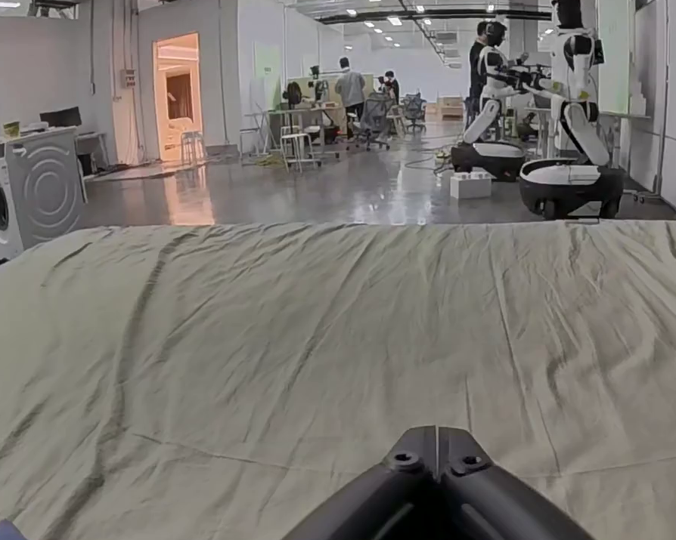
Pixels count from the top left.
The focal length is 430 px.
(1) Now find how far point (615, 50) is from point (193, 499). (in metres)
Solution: Approximately 4.194 metres.
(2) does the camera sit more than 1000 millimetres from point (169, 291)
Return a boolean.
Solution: false
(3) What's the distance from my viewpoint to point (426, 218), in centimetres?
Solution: About 298.5 centimetres from the camera.
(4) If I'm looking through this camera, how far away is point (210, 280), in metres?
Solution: About 0.810 metres from the camera.
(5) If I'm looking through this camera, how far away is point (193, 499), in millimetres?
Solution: Looks like 340 millimetres.
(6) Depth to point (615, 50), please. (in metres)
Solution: 2.900 metres from the camera.
